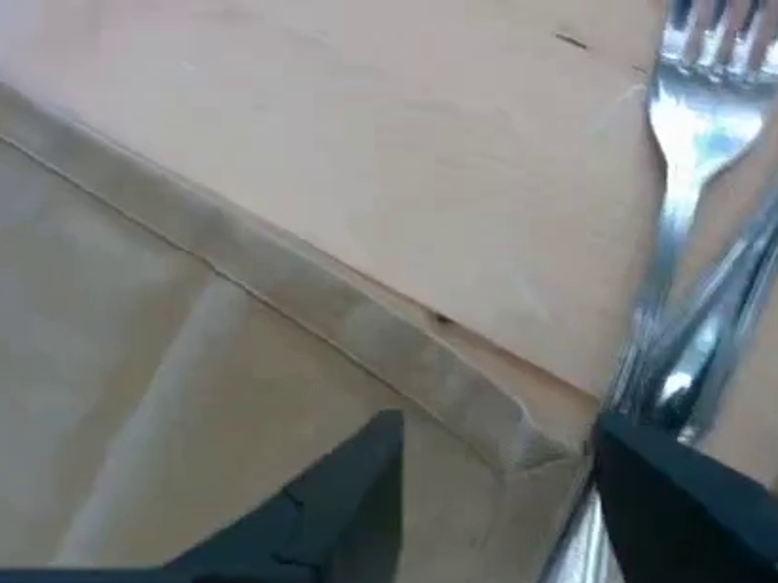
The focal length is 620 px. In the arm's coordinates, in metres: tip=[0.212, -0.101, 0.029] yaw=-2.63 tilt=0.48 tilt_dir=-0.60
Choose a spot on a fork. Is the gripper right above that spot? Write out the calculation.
Fork: pixel (689, 181)
Where the gripper would land: (544, 433)
Offset right in the image ≈ 0.033 m
Offset up in the image ≈ 0.058 m
Image right, in the arm's axes = (cos(yaw), sin(yaw)) = (cos(-2.63), sin(-2.63)) = (-0.872, -0.490)
Image up, in the arm's axes = (-sin(yaw), cos(yaw)) = (0.490, -0.872)
Move = offset right · image right + offset up · image up = 0.033 · (-0.872, -0.490) + 0.058 · (0.490, -0.872) = (0.000, -0.067) m
New position = tip + move = (0.212, -0.101) + (0.000, -0.067) = (0.212, -0.168) m
Distance to move = √(0.000² + (-0.067)²) = 0.067 m
Lined up (within 0.02 m)? 0.067 ≥ 0.02, so no
